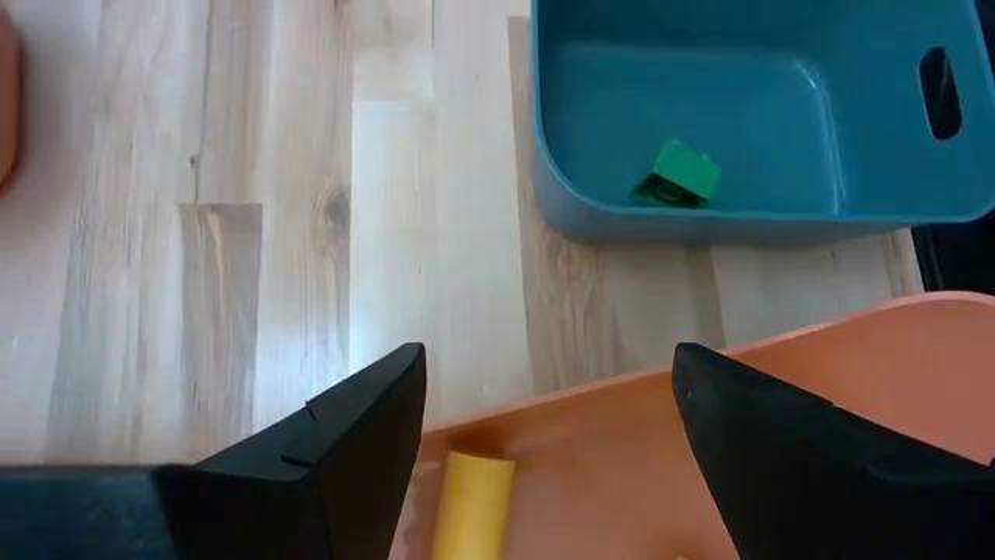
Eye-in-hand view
Along the tool's pointing axis, how far past the tip is the orange tray at (x=610, y=495) in cm? Format: JSON
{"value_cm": 9.9}
Is the orange tray at (x=610, y=495) on the left or right of the gripper as seen in the photo? Format: JSON
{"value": "right"}
